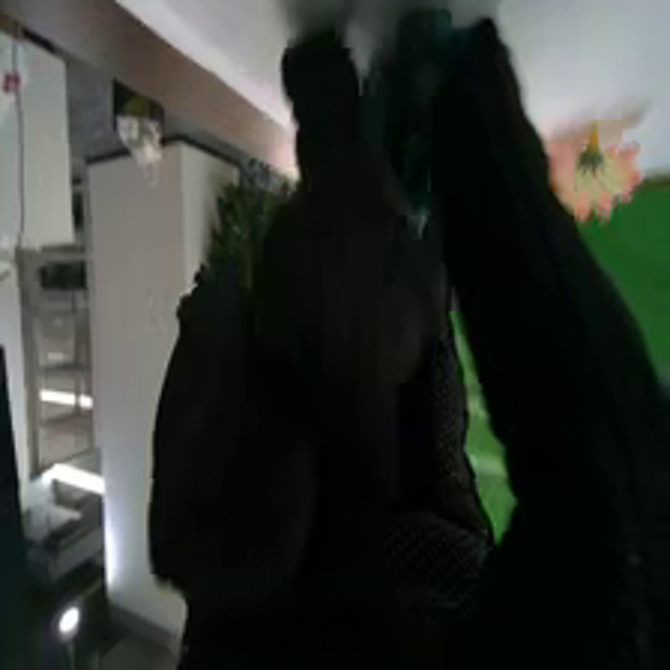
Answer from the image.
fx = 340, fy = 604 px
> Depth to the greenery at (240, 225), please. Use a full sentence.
The distance from the camera to the greenery at (240, 225) is 9.8 feet.
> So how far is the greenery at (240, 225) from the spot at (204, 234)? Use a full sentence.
Going straight from the greenery at (240, 225) to the spot at (204, 234) covers 1.0 feet.
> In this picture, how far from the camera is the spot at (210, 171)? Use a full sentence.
In camera coordinates, the spot at (210, 171) has a depth of 9.8 feet.
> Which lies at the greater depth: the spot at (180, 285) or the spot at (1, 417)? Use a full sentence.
Of the two, the spot at (180, 285) and the spot at (1, 417), the farther is the spot at (180, 285).
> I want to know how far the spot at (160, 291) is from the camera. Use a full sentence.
In camera coordinates, the spot at (160, 291) has a depth of 9.5 feet.
